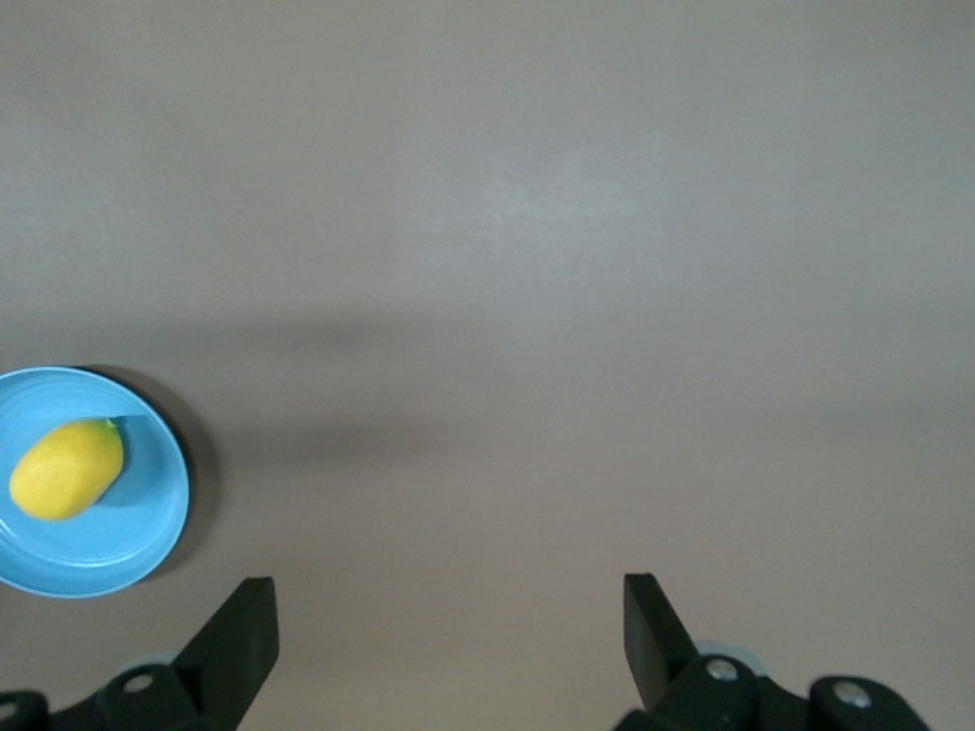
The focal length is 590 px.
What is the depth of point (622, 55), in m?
0.467
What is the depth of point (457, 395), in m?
0.508
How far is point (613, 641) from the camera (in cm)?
55.7
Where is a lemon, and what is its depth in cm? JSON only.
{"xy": [66, 469], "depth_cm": 44.4}
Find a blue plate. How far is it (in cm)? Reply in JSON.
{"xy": [145, 527], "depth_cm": 50.6}
